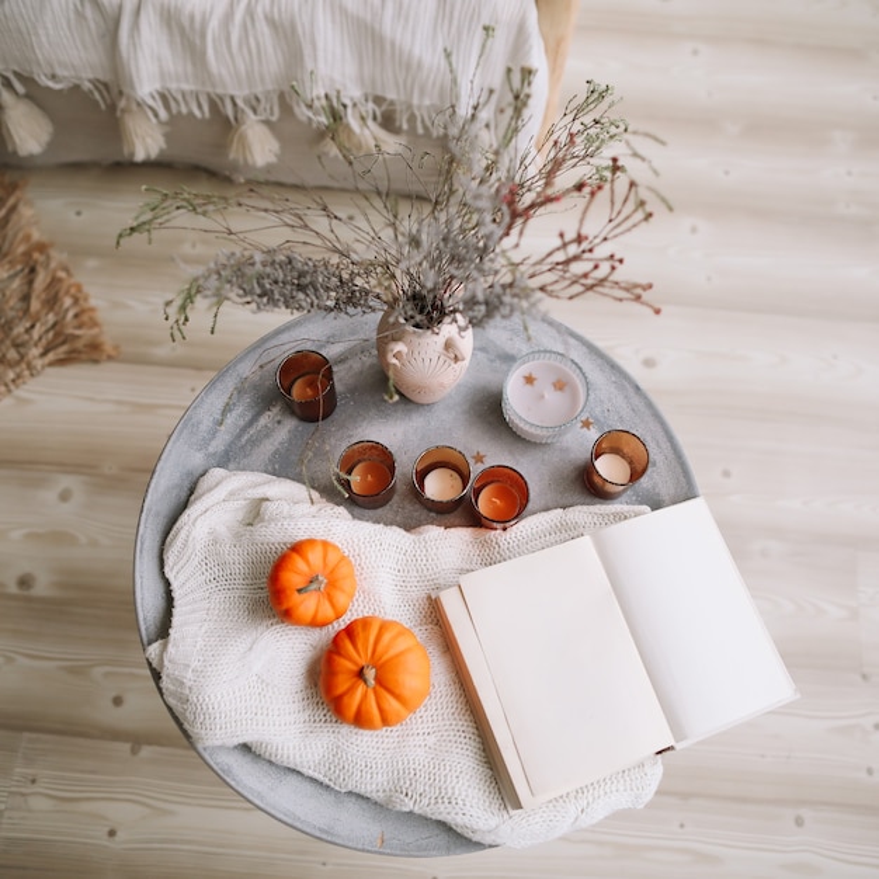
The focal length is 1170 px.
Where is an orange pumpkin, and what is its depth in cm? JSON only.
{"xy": [374, 673], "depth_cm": 95.3}
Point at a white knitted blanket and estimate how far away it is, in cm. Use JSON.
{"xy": [282, 659], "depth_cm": 99.5}
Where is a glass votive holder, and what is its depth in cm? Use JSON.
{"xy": [544, 395], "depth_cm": 112.8}
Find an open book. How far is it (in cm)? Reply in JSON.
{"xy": [608, 650], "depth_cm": 99.6}
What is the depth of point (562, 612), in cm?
100.3
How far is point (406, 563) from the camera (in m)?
1.04
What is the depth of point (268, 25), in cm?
129.3
